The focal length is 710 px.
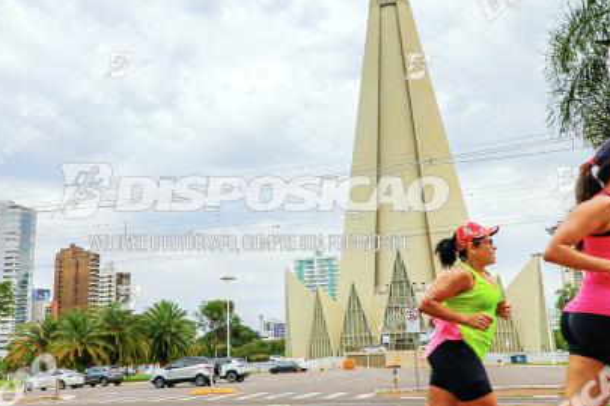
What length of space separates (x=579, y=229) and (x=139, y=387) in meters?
41.1

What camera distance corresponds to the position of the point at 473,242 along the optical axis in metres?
4.65

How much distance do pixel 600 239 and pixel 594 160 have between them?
0.45 meters

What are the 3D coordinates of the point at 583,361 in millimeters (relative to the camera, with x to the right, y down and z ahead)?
(1409, 813, 3674)

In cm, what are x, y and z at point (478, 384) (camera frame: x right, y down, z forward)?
(106, 113, 443)

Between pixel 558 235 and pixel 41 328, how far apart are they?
2564 inches

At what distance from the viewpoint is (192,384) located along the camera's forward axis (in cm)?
3953

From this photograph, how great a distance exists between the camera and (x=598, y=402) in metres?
3.54

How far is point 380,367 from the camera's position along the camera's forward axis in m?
77.6

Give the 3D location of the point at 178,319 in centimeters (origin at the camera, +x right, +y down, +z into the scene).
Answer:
(-1245, 1148, 6860)

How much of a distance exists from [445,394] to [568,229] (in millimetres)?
1573

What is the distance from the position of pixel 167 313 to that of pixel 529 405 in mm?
55985

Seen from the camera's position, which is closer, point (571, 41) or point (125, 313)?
point (571, 41)

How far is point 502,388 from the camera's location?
980 inches

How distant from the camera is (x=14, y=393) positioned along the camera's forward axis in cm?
3305

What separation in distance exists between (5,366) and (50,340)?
11.7 metres

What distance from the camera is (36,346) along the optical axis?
61903 mm

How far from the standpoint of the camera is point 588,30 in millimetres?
13990

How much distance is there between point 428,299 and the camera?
4443 mm
